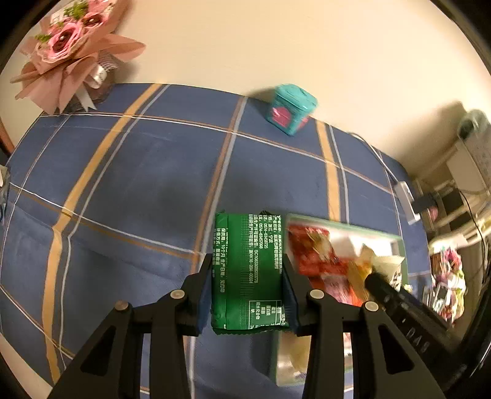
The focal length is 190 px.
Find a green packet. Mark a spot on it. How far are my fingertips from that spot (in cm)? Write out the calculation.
Where the fingertips would meet: at (244, 259), depth: about 13.1 cm
Green packet: at (248, 247), depth: about 10.5 cm
Ahead = object depth - fingertip depth = 10.5 - 13.1 = -2.6 cm
Right of the fingertips: about 0.2 cm
Down from the fingertips: about -1.4 cm
Total distance = sqrt(ahead^2 + right^2 + down^2) = sqrt((-2.6)^2 + 0.2^2 + (-1.4)^2) = 3.0 cm
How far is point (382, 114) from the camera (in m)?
0.366
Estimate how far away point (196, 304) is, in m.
0.072
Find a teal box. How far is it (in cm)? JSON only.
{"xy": [292, 104], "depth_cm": 30.6}
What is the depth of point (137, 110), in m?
0.310
